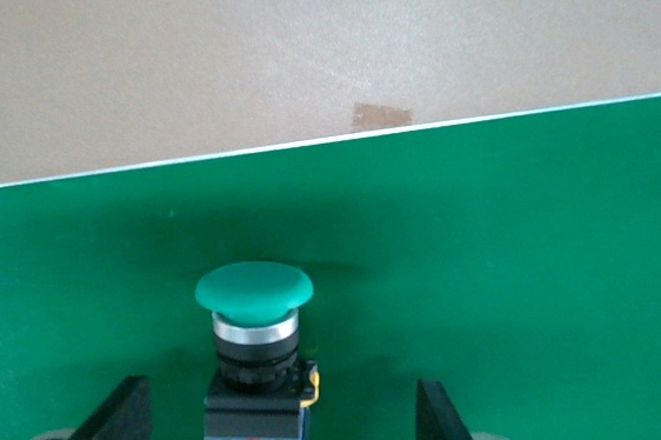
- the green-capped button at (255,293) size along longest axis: 4 centimetres
